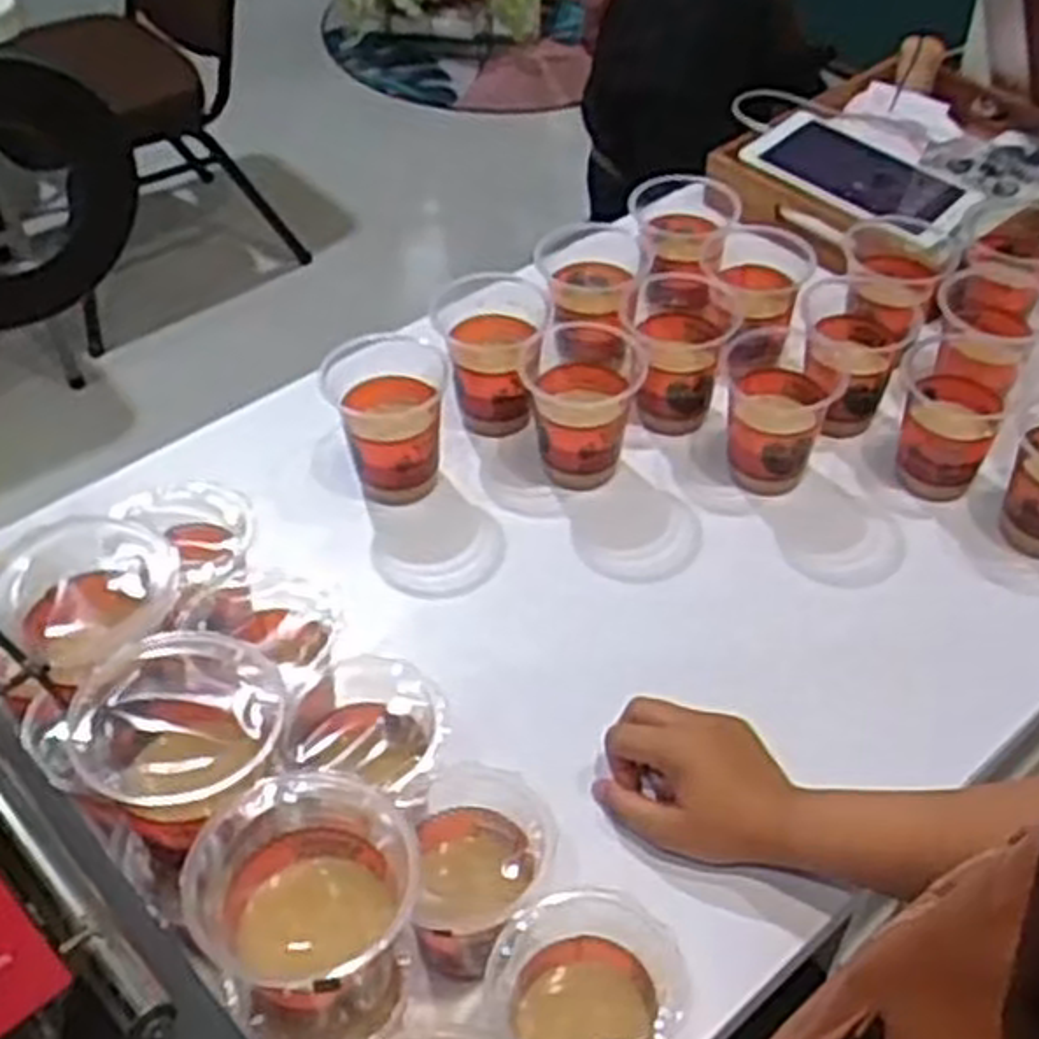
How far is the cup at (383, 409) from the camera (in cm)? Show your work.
Endpoints: (385, 334), (386, 506)
Actual size ≈ 12.8 cm
Apparent size = √((386 − 385)² + (506 − 334)²) = 172 px
Focal length ≈ 1200 px
Distance = focal length × actual size / apparent size = 1200 × 12.8 / 172 = 89.3 cm
